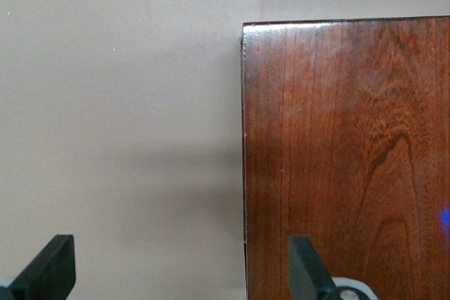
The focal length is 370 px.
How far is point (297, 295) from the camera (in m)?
0.14
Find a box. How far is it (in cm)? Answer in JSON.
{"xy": [371, 163], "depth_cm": 36.6}
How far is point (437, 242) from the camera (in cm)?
37.3
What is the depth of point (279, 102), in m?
0.36
